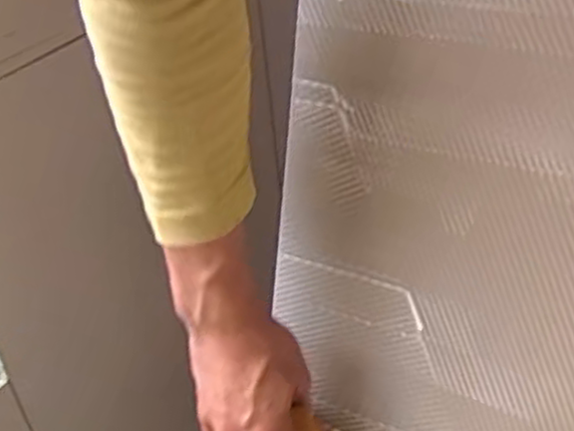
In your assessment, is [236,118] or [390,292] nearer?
[236,118]

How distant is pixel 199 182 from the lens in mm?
427

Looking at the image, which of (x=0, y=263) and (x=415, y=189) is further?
(x=0, y=263)

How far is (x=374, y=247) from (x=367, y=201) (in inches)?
1.26

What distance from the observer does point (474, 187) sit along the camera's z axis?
45.7 cm

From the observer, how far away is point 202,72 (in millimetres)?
401

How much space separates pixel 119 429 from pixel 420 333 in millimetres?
405

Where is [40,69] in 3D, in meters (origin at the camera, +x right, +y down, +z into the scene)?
(-0.195, -0.114, 0.605)

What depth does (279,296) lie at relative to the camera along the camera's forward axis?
0.558m

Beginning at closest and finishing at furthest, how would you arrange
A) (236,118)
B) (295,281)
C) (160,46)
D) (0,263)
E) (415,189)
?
(160,46)
(236,118)
(415,189)
(295,281)
(0,263)

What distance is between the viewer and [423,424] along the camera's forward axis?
1.689 feet

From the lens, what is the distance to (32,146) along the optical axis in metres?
0.615

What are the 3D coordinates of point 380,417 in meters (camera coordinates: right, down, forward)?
(0.067, 0.145, 0.533)

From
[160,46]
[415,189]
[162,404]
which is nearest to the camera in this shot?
[160,46]

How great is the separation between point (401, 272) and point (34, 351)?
360 mm

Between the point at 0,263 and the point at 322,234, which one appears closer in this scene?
the point at 322,234

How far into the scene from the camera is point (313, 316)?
0.544 meters

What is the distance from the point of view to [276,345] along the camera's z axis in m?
0.489

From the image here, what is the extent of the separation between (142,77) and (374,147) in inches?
6.53

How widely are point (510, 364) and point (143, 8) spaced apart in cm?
30.4

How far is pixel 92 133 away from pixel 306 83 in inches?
9.76

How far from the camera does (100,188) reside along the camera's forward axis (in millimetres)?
702

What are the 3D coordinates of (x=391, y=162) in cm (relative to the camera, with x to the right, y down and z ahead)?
(6.6, -3.3, 48.2)
